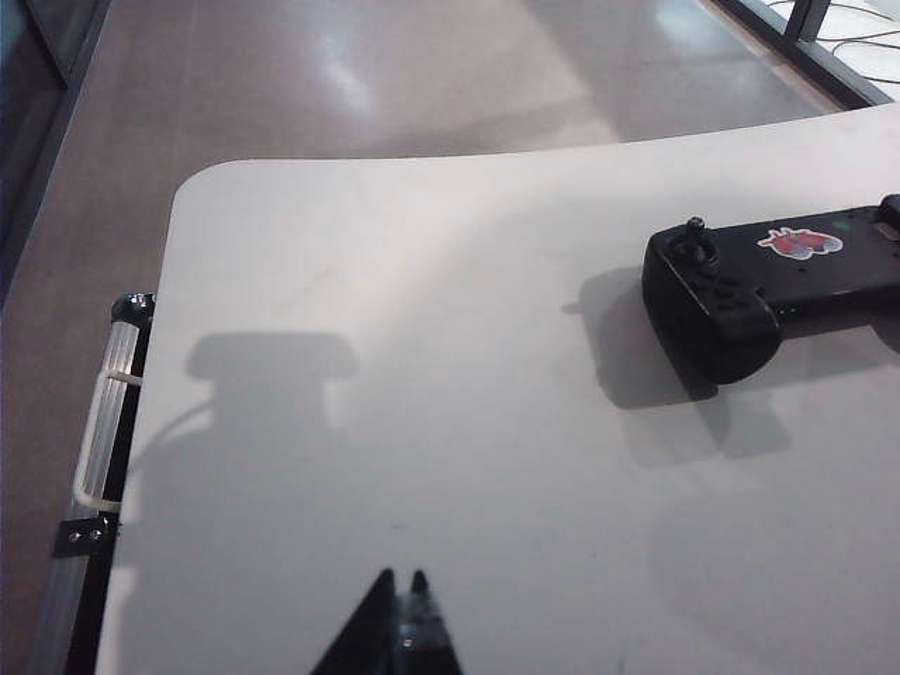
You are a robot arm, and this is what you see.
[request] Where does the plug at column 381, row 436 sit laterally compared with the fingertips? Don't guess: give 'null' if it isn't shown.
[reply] null
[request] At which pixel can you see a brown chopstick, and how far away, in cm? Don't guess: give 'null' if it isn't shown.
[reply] null
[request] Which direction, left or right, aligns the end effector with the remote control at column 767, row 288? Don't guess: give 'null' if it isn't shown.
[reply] Right, I think.
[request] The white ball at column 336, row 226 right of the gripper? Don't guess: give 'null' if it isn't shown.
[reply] null
